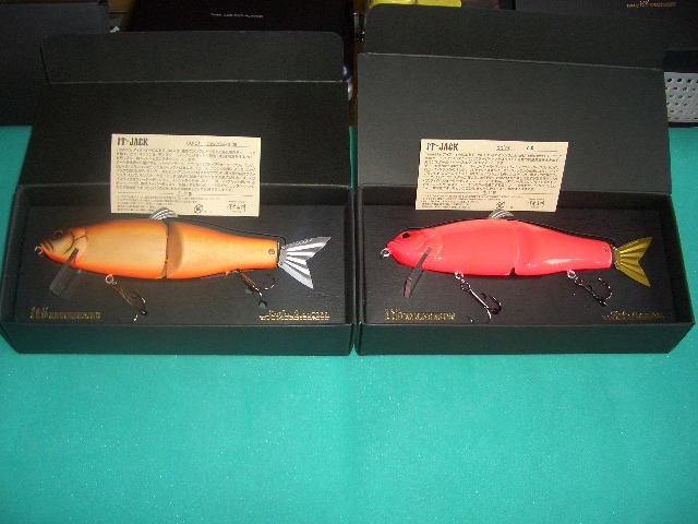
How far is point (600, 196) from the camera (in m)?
0.447
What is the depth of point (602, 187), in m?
0.447
